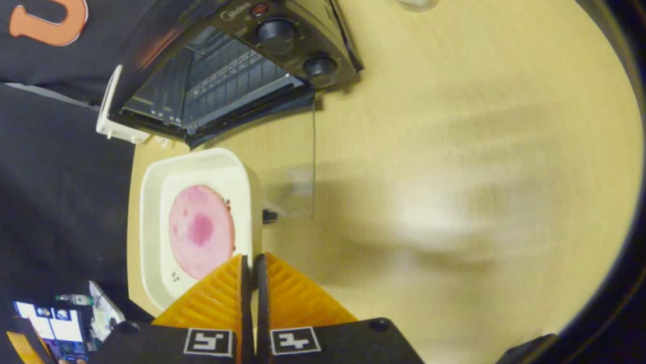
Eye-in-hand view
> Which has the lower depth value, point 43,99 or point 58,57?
point 58,57
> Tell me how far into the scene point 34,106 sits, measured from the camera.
~0.412 m
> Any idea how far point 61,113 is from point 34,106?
~0.119 m
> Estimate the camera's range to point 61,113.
~0.520 m
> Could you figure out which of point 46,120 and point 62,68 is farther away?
point 46,120
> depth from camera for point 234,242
~0.152 m
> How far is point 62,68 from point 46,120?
~0.281 m
